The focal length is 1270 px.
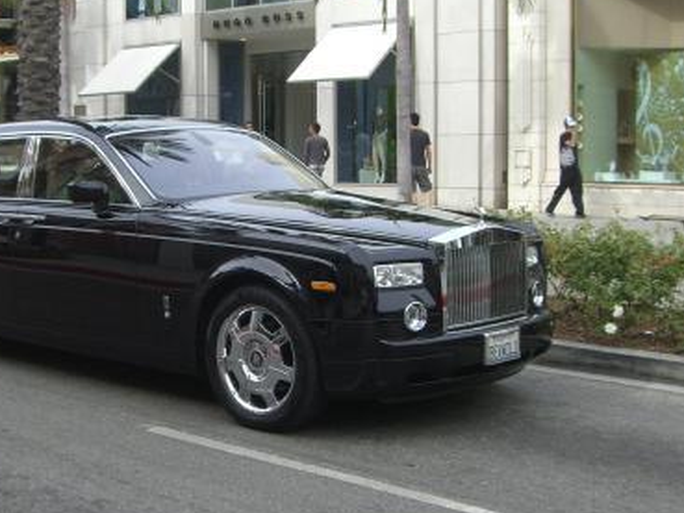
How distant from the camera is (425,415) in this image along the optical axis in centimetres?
760

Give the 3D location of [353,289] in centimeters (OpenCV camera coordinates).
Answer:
(6, 18, 671)

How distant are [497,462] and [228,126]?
3628 millimetres

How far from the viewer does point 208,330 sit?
24.0 ft

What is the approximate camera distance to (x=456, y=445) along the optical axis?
6.91m

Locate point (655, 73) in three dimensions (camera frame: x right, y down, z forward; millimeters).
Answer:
(5370, -3143, 22121)

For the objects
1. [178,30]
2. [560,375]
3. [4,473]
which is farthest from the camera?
[178,30]

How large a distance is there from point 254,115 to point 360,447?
80.7 ft

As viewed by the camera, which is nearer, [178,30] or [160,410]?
[160,410]

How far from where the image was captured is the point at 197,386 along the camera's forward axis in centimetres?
835

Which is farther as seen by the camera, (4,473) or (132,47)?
(132,47)

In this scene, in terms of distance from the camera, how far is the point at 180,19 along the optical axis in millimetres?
30357

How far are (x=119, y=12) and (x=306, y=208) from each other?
25687mm

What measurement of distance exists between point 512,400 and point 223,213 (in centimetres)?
220

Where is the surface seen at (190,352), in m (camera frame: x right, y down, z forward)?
(-0.90, 0.57, 7.46)

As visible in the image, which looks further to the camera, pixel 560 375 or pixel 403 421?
pixel 560 375

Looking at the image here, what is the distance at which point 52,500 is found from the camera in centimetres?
580

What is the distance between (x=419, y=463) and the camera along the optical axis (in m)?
6.51

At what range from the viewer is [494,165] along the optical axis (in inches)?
942

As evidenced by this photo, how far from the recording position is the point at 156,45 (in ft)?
102

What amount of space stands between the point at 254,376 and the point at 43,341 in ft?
6.58

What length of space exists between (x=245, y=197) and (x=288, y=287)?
4.24 ft

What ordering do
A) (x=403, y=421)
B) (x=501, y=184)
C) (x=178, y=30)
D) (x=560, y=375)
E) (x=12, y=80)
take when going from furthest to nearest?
(x=12, y=80), (x=178, y=30), (x=501, y=184), (x=560, y=375), (x=403, y=421)
